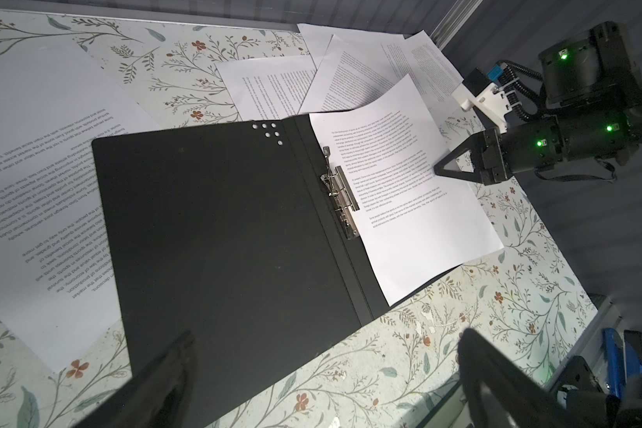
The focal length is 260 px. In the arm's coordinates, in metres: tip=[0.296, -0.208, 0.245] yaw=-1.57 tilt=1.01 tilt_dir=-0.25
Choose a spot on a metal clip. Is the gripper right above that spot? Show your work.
Metal clip: pixel (334, 178)
Spot straight below the gripper: (247, 347)
Gap right in the image: about 0.100 m
Gap up in the image: about 0.212 m
Image right, in the arm's axes = (cos(yaw), sin(yaw)) = (cos(-1.57), sin(-1.57)) = (0.001, -1.000)
Image up, in the arm's axes = (-sin(yaw), cos(yaw)) = (1.000, 0.001)
Move = gap right * image right + gap up * image up = 0.100 * (0.001, -1.000) + 0.212 * (1.000, 0.001) = (0.212, -0.100) m
New position = tip + move = (0.296, -0.208) + (0.212, -0.100) = (0.508, -0.308) m
Length of the move = sqrt(0.212^2 + (-0.100)^2) = 0.234 m
Lined up (within 0.02 m)? 0.234 >= 0.02, so no
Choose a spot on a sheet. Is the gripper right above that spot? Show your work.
Sheet: pixel (37, 101)
Spot straight below the gripper: (247, 347)
Gap right in the image: about -0.262 m
Gap up in the image: about 0.232 m
Image right, in the arm's axes = (cos(yaw), sin(yaw)) = (cos(-1.57), sin(-1.57)) = (0.001, -1.000)
Image up, in the arm's axes = (-sin(yaw), cos(yaw)) = (1.000, 0.001)
Move = gap right * image right + gap up * image up = -0.262 * (0.001, -1.000) + 0.232 * (1.000, 0.001) = (0.232, 0.262) m
New position = tip + move = (0.296, -0.208) + (0.232, 0.262) = (0.528, 0.054) m
Length of the move = sqrt(0.232^2 + 0.262^2) = 0.350 m
Lined up (within 0.02 m)? 0.350 >= 0.02, so no
